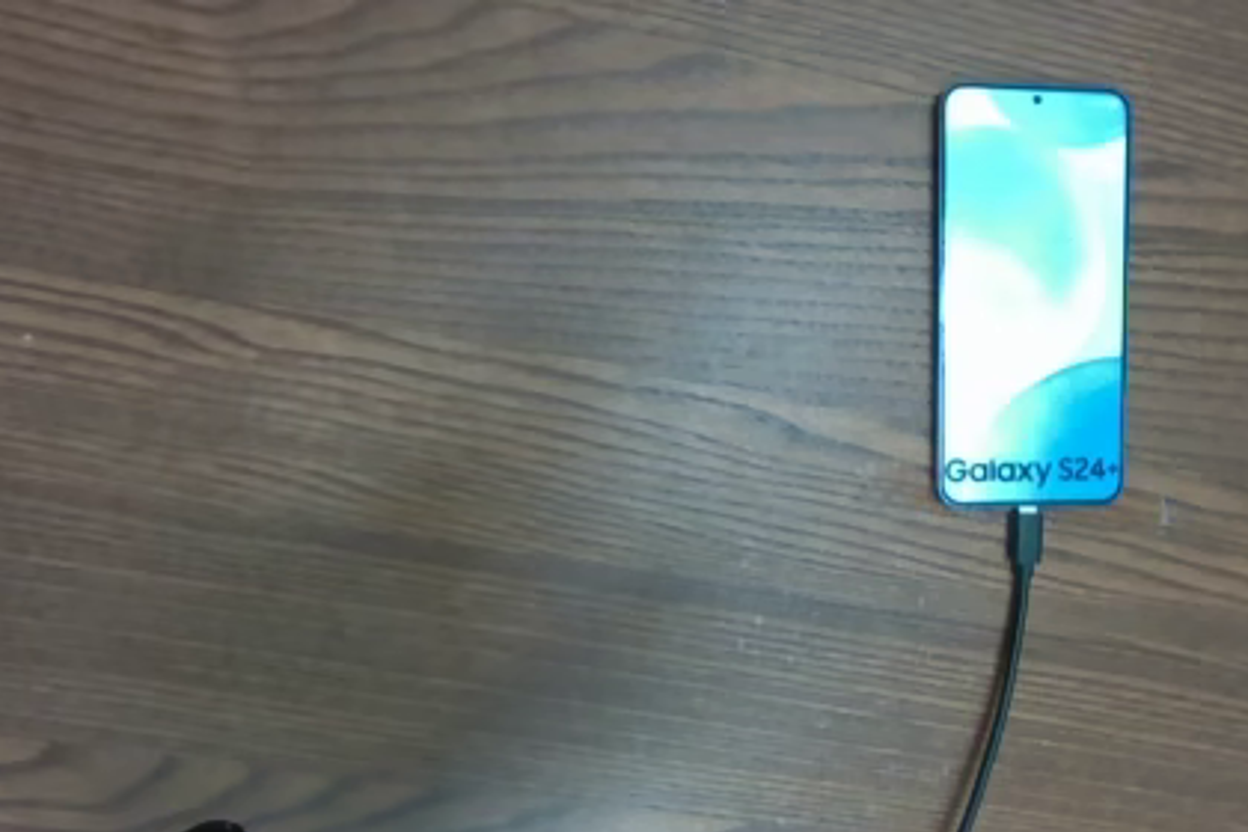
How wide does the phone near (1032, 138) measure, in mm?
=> 74 mm
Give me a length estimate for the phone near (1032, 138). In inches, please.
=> 6.1 in
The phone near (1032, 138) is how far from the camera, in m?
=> 0.360 m
